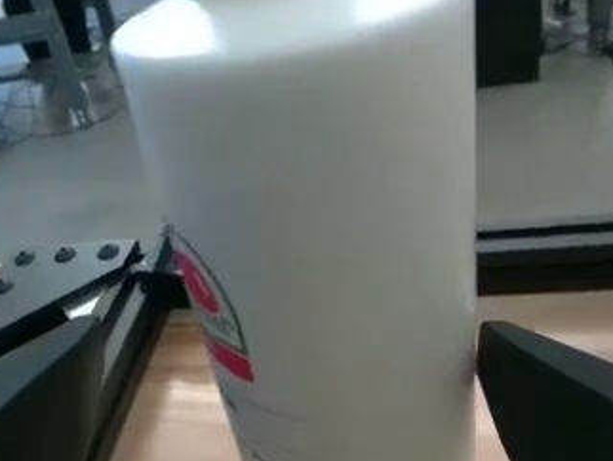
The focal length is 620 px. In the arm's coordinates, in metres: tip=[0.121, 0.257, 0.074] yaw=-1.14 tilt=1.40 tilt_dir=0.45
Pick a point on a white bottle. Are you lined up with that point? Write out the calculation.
White bottle: at (296, 65)
Spot straight below the gripper: (292, 343)
Offset right in the picture: about 0.004 m
Offset up in the picture: about -0.016 m, after correcting for the viewing angle (in raw pixels, the point is above the landing spot)
Picture right, in the arm's axes = (cos(yaw), sin(yaw)) = (cos(-1.14), sin(-1.14)) = (0.418, -0.909)
Picture up, in the arm's axes = (-sin(yaw), cos(yaw)) = (0.909, 0.418)
Move = offset right * picture right + offset up * picture up = 0.004 * (0.418, -0.909) + (-0.016) * (0.909, 0.418) = (-0.013, -0.010) m
Goal = tip + move = (0.121, 0.257) + (-0.013, -0.010) = (0.108, 0.247) m
Distance to move = sqrt((-0.013)^2 + (-0.010)^2) = 0.016 m
Lined up (within 0.02 m)? 0.016 < 0.02, so yes
